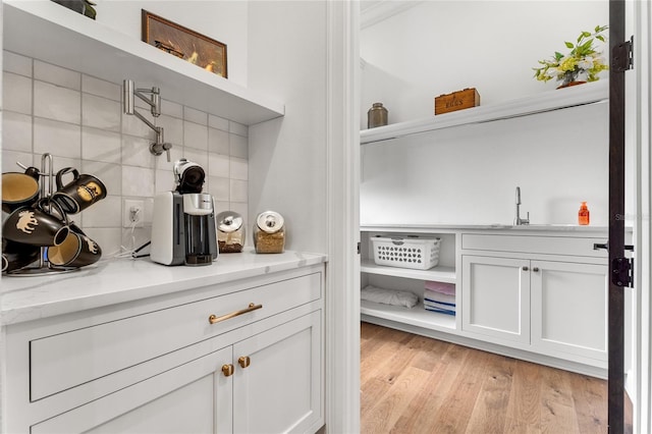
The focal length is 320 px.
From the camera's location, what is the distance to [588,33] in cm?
196

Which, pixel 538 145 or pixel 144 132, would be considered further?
pixel 538 145

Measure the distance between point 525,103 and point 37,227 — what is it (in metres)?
2.45

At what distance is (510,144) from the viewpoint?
2402 mm

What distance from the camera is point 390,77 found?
3012 mm

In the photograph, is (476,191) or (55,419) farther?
(476,191)

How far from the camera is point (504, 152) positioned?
243 centimetres

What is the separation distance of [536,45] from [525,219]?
1.30m

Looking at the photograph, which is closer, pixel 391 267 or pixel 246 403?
pixel 246 403

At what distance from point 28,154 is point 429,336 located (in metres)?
2.49

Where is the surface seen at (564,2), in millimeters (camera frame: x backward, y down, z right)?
(-2223, -1512, 1685)

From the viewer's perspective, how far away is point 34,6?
786 millimetres

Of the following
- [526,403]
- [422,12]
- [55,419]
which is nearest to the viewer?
[55,419]

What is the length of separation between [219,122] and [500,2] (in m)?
2.46

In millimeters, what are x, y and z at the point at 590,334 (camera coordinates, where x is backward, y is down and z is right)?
(-1773, 662, 1487)

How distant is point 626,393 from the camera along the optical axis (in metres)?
0.80

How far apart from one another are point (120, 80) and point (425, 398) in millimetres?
1966

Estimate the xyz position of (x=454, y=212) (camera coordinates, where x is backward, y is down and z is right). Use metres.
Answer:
(-2.65, -0.04, 1.09)

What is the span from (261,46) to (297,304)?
126 centimetres

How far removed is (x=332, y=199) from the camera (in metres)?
1.28

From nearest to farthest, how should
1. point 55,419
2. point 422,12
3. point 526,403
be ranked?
point 55,419, point 526,403, point 422,12

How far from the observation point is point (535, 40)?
2342mm

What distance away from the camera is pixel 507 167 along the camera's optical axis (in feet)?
7.92
